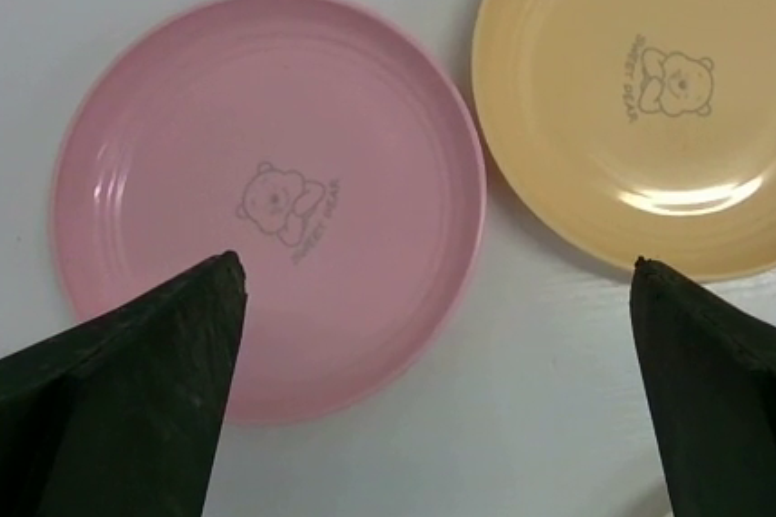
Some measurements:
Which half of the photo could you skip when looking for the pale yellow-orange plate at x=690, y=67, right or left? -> left
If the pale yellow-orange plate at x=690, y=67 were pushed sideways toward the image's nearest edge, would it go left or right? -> right
